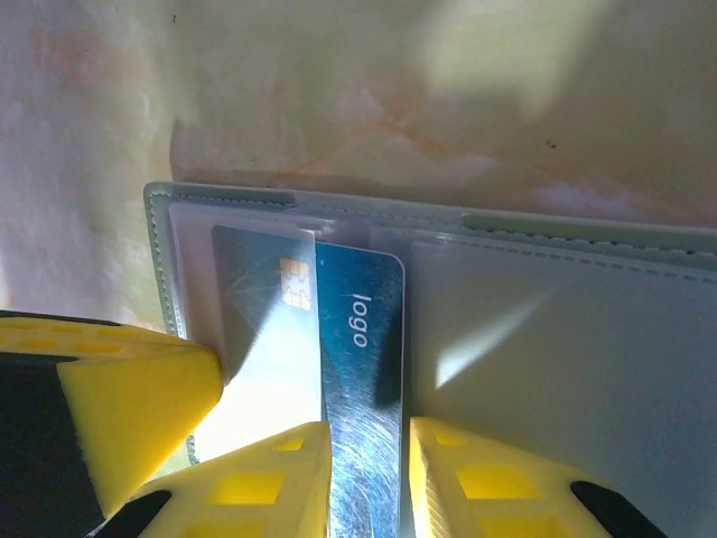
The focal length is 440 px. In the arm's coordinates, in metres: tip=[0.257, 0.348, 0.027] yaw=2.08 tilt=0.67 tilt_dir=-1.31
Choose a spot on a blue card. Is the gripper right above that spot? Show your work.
Blue card: pixel (361, 336)
Spot straight below the gripper: (399, 414)
Gap right in the picture ≈ -0.009 m
Gap up in the picture ≈ 0.018 m
Picture right, in the arm's axes = (cos(yaw), sin(yaw)) = (cos(2.08), sin(2.08)) = (-0.487, 0.873)
Picture up, in the arm's axes = (-sin(yaw), cos(yaw)) = (-0.873, -0.487)
Move = gap right * picture right + gap up * picture up = -0.009 * (-0.487, 0.873) + 0.018 * (-0.873, -0.487) = (-0.011, -0.017) m
New position = tip + move = (0.257, 0.348) + (-0.011, -0.017) = (0.246, 0.331) m
Length of the move = sqrt((-0.011)^2 + (-0.017)^2) = 0.02025 m
Lined up (within 0.02 m)? 0.02025 >= 0.02, so no
